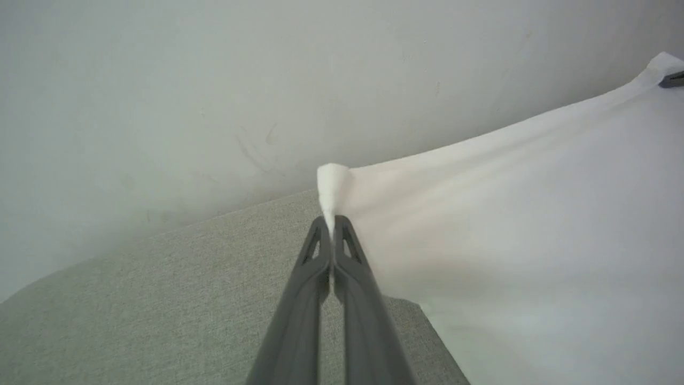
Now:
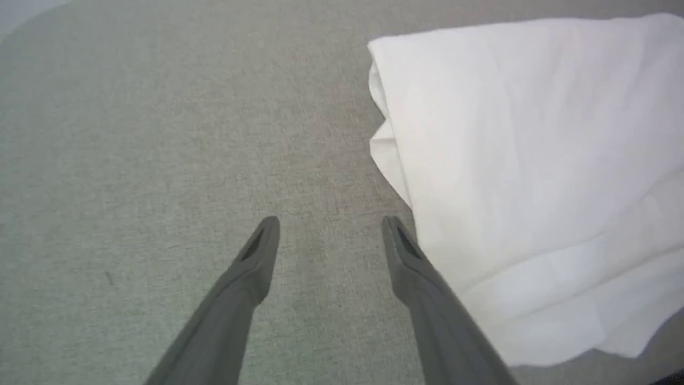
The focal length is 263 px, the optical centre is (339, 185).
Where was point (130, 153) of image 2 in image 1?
out of view
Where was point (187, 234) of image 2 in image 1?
out of view
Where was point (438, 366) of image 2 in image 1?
on the gripper
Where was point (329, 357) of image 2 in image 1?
out of view
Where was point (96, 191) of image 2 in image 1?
out of view
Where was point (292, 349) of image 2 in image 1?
out of view
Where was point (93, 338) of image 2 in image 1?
out of view
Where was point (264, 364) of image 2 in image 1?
out of view
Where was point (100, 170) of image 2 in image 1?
out of view
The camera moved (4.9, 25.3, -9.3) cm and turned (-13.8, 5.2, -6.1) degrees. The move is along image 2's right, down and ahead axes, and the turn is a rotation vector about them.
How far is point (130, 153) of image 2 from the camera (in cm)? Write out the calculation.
Match in image 1: out of view, so can't triangulate
Estimated depth ≈ 18.2 cm
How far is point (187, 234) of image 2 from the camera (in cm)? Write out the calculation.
Match in image 1: out of view, so can't triangulate
Estimated depth ≈ 15.9 cm
